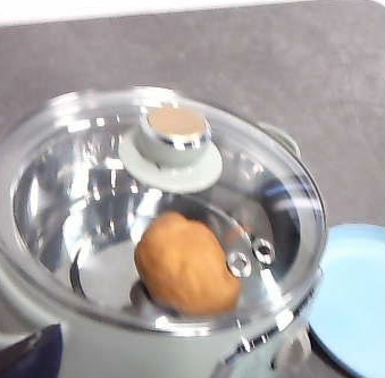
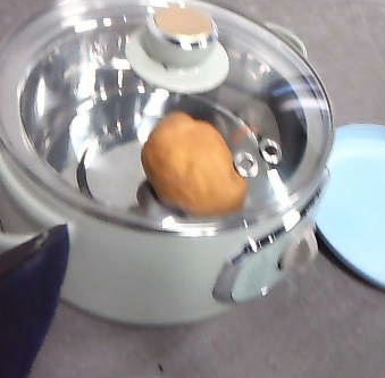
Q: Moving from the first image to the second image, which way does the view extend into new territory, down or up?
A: down
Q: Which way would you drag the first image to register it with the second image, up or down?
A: up
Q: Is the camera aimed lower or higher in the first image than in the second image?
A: higher
